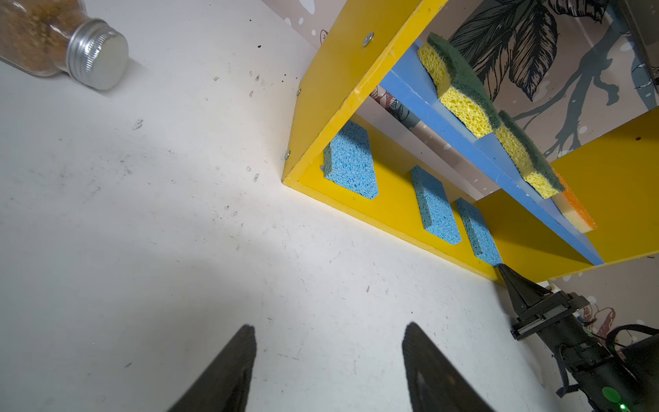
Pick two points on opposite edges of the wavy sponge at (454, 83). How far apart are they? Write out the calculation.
Real size: about 10.7 cm
Edges: (427, 42), (488, 133)
Size in the image = sqrt((488 - 427)^2 + (133 - 42)^2) = 110 px
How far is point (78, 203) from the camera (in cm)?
14.2
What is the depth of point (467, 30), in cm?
46.3
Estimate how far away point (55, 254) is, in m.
0.13
